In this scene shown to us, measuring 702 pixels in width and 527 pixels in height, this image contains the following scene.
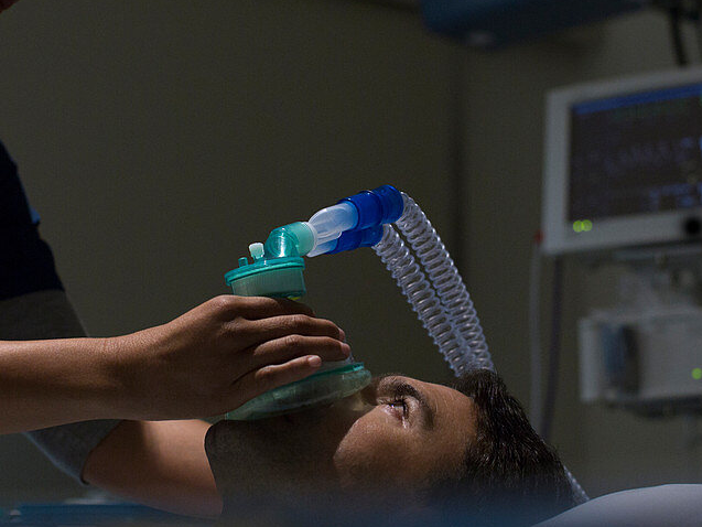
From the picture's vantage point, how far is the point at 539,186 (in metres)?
3.20

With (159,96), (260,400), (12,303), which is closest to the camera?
(260,400)

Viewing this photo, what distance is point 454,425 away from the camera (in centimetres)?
110

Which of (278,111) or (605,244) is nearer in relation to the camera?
(605,244)

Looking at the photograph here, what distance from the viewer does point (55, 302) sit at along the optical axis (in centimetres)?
136

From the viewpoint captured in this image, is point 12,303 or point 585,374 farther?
point 585,374

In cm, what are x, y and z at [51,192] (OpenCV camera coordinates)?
(-67, -16, 259)

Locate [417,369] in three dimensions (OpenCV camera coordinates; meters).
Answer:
(0.09, 0.15, 1.59)

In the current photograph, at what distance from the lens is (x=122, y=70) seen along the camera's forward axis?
8.78 feet

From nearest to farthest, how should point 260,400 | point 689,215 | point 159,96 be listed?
point 260,400
point 689,215
point 159,96

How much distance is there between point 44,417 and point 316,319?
22 cm

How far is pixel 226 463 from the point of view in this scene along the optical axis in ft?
3.49

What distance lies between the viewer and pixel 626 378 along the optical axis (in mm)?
2209

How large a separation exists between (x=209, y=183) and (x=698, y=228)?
1.10 meters

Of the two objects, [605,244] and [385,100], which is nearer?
[605,244]

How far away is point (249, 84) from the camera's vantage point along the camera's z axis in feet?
9.14

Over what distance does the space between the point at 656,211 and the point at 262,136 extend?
957mm

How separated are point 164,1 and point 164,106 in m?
0.27

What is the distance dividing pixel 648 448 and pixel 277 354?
247 centimetres

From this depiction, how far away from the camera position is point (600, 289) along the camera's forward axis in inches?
129

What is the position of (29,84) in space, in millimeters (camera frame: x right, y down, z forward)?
(-719, -400, 2594)

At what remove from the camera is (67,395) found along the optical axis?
0.86m

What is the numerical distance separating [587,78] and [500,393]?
2379 millimetres
